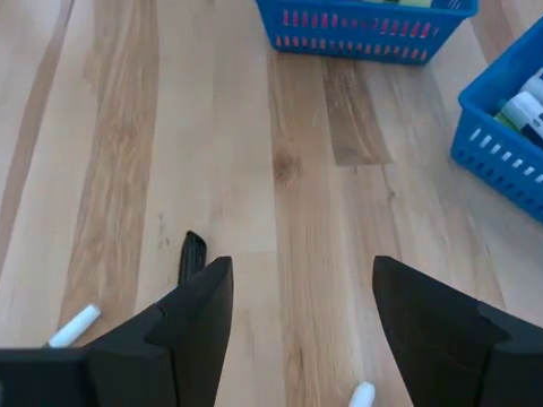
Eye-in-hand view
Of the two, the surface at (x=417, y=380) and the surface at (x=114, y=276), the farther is the surface at (x=114, y=276).
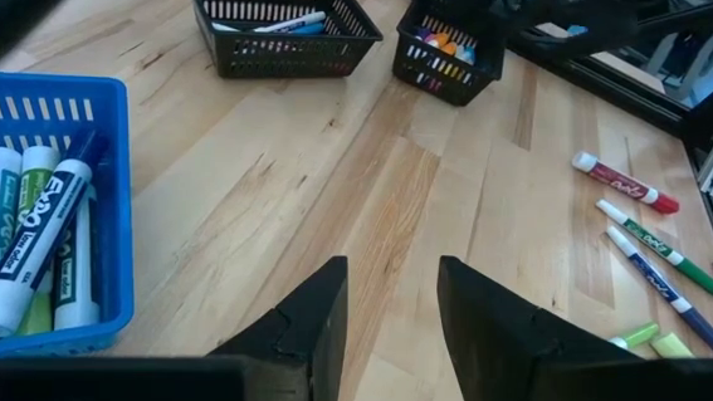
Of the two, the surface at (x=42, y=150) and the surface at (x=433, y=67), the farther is the surface at (x=433, y=67).
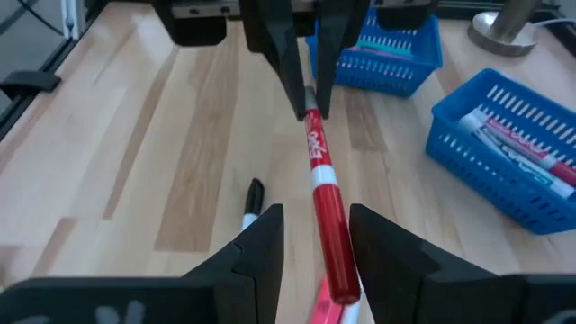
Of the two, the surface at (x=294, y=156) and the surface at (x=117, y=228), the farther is the surface at (x=294, y=156).
